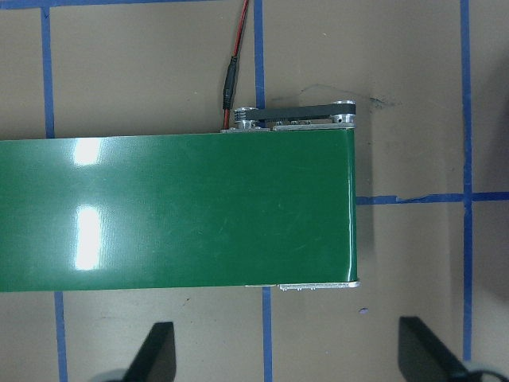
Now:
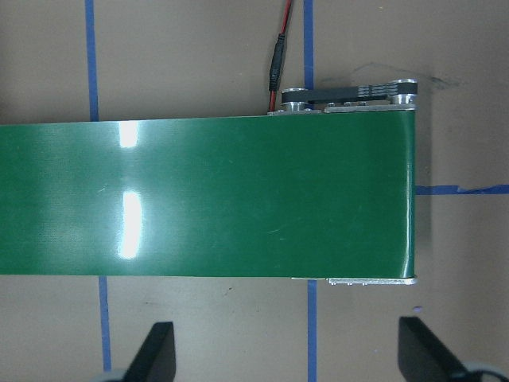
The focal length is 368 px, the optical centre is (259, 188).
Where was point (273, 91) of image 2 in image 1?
[226, 110]
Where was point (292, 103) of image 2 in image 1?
[244, 122]
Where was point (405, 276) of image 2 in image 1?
[349, 280]
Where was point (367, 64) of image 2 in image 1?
[313, 85]
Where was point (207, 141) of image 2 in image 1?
[162, 157]
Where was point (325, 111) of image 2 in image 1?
[274, 129]
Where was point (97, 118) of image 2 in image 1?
[53, 135]
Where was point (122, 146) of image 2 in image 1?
[80, 162]
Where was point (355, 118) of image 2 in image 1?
[301, 135]
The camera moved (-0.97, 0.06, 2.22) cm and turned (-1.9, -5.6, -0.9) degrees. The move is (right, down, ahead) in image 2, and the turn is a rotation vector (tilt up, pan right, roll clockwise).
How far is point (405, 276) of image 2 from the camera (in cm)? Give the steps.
Same point in image 1: (349, 280)
Lens distortion: small
Without the rotation = (349, 280) rotated by (1.9, 5.6, 0.9) degrees = (386, 271)
Disparity in x = 386 − 405 = -19 px
Pixels from centre = 386 − 259 = 127 px
Depth = (focal length × move right − pixels from centre × move ahead) ÷ disparity = (368 × (-0.97) − 127 × 2.22) ÷ (-19) = (-356.96 − 281.94) ÷ (-19) = -638.9 ÷ (-19) = 33.6 cm
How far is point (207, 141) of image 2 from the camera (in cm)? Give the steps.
Same point in image 1: (162, 157)
Lens distortion: small
Without the rotation = (162, 157) rotated by (1.9, 5.6, 0.9) degrees = (200, 144)
Disparity in x = 200 − 207 = -7 px, too small to triangulate
Depth ≈ 34.0 cm
